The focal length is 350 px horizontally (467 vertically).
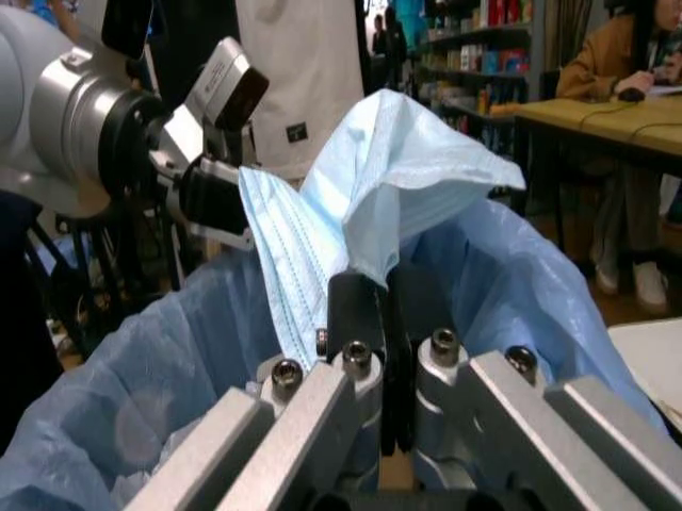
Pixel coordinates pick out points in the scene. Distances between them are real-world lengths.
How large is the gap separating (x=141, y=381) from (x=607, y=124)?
138.7cm

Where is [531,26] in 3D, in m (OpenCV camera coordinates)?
(1.230, -1.107, 2.184)

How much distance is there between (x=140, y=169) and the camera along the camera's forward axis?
279 mm

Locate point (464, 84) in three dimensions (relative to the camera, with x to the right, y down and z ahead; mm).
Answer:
(1158, -1193, 3168)

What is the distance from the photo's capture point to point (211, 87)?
26.5cm

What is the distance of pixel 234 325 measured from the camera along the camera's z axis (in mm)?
251

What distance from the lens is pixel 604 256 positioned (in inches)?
66.88

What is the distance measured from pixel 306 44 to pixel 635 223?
1562mm

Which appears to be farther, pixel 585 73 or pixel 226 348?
pixel 585 73

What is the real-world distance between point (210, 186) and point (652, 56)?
1.985 m

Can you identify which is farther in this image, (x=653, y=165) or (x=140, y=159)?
(x=653, y=165)

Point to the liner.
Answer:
(128,393)

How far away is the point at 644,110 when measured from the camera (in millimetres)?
1189

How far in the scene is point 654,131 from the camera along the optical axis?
962mm

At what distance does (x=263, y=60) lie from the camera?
2.706ft

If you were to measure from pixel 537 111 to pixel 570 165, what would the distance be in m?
0.486

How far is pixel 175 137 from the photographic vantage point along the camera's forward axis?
263mm

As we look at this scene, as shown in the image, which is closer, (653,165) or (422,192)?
(422,192)
